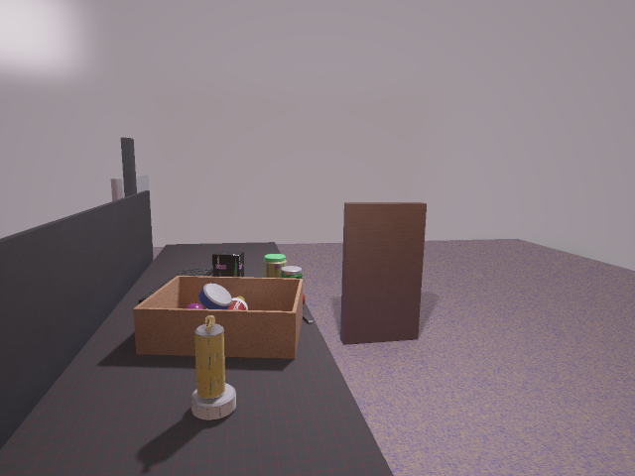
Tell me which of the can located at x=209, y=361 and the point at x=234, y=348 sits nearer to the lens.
The can located at x=209, y=361.

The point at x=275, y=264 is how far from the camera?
About 149.9 cm.

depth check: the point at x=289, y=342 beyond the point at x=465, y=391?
No.

